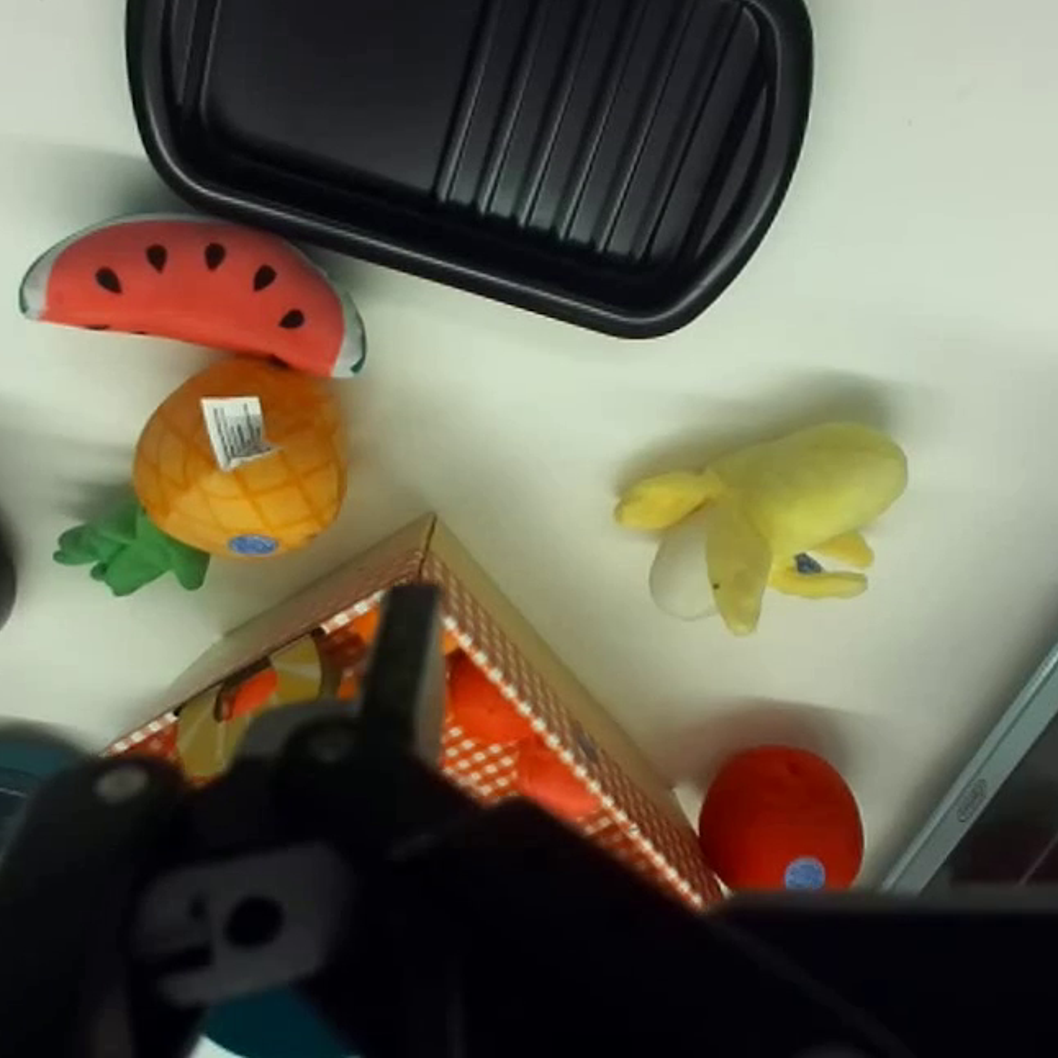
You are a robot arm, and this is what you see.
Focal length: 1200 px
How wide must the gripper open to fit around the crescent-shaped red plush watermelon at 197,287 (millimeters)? 50 millimeters.
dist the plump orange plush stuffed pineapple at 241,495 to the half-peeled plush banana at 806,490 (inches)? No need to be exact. 9 inches.
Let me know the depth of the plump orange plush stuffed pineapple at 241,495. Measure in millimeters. 474 millimeters.
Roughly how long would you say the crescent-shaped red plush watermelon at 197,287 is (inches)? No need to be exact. 5 inches.
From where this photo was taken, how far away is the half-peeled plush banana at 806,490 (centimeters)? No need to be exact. 51 centimeters.
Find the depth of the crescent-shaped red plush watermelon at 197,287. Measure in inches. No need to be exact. 19 inches.
